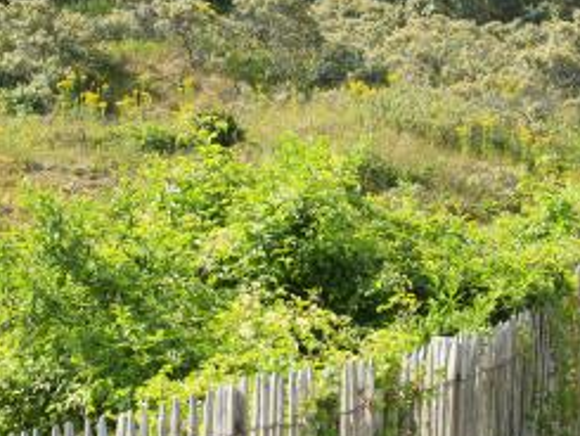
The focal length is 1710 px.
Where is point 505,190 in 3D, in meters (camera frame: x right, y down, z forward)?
(2.37, -0.30, 18.78)

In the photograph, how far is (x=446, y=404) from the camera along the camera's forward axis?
7499 millimetres

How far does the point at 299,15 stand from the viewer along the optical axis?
26.2 meters

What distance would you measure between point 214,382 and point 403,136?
1351 centimetres

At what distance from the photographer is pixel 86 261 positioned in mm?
8385

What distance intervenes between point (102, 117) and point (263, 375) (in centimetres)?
1482

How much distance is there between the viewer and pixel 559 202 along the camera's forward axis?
35.6ft

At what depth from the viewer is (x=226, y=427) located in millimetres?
6267

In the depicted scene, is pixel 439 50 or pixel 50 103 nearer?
pixel 50 103

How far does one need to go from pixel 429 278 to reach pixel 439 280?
0.11m

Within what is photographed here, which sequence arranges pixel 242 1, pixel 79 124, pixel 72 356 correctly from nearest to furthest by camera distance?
pixel 72 356, pixel 79 124, pixel 242 1

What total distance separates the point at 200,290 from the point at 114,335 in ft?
2.45

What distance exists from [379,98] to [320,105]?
774mm

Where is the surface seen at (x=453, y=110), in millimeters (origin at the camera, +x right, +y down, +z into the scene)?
(2086, -1375, 21856)

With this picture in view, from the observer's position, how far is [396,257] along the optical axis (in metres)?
9.39

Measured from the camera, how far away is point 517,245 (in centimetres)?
1010

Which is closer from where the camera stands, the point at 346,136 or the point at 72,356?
the point at 72,356

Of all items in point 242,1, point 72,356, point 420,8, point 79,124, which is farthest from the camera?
point 420,8

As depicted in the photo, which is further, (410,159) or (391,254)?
(410,159)

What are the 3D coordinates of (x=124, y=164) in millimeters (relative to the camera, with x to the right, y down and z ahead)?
(-1750, -561, 18270)

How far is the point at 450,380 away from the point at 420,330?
2.36 ft

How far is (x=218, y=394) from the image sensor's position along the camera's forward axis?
20.5ft

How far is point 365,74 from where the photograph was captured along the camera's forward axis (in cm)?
2494
